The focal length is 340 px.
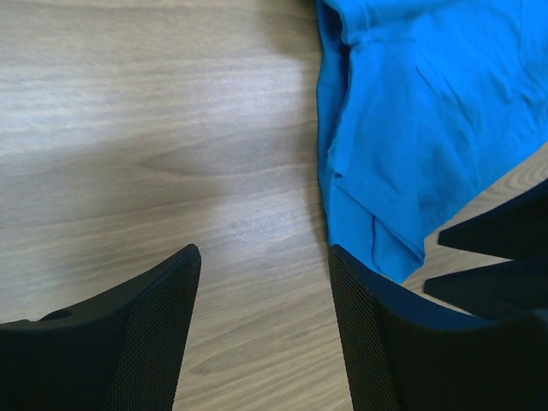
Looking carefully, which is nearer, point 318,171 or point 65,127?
point 65,127

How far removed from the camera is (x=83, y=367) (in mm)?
61

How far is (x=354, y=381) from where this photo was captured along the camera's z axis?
0.10 m

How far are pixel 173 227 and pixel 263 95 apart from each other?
0.10 metres

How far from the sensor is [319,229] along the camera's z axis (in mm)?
240

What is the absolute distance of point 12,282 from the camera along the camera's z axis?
166mm

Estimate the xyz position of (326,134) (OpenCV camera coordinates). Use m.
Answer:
(0.033, -0.050, 0.224)

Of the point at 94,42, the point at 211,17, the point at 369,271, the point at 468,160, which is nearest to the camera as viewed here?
the point at 369,271

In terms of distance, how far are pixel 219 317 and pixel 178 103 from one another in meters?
0.13

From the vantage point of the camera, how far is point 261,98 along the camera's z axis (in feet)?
0.67

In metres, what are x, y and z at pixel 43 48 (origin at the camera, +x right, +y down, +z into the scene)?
(-0.110, -0.076, 0.156)

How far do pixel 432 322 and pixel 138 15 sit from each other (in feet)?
0.62

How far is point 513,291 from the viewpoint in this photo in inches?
7.06

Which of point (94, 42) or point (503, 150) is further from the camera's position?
point (503, 150)

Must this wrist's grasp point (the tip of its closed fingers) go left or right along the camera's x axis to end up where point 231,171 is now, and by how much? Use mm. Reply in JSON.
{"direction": "left", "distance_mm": 22}

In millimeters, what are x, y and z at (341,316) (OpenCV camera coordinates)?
(24, 40, 126)

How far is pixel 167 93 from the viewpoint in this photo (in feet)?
0.60

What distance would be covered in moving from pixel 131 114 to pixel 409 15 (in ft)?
0.65

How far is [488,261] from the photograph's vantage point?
1.092ft

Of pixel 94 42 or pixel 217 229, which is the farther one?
pixel 217 229

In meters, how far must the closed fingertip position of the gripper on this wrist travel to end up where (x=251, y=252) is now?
0.07

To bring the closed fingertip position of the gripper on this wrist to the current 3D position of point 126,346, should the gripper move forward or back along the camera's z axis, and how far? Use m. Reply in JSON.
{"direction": "back", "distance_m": 0.072}

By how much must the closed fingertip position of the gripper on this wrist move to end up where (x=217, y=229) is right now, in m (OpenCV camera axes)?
(-0.031, -0.004, 0.058)

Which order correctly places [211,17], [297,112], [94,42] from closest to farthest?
[94,42] < [211,17] < [297,112]

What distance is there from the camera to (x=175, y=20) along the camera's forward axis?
6.99 inches

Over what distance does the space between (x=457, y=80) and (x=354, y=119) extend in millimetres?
115
